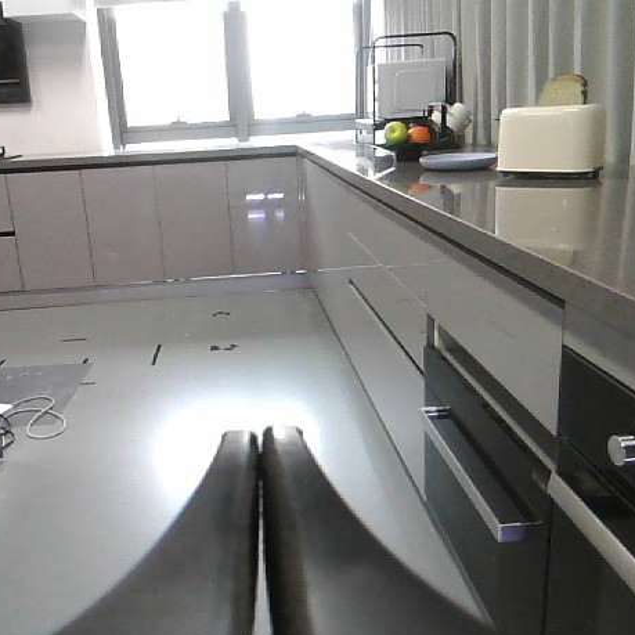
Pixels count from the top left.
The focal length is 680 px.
If the drawer fronts were pushed to the left in the image, would it end up nearer the photo's centre? yes
Starting a slow upward pan at the bottom of the picture, which would a viewer see before the other: the cream toaster or the drawer fronts? the drawer fronts
